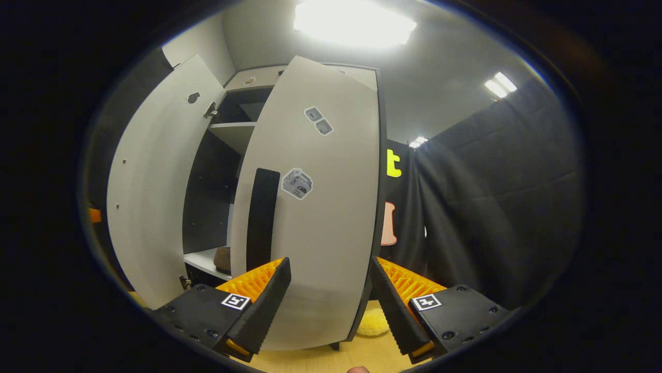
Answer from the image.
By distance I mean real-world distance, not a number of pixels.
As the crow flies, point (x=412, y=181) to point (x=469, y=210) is 24 inches.
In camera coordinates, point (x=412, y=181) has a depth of 50 inches.
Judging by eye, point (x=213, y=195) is 18 inches from the camera.
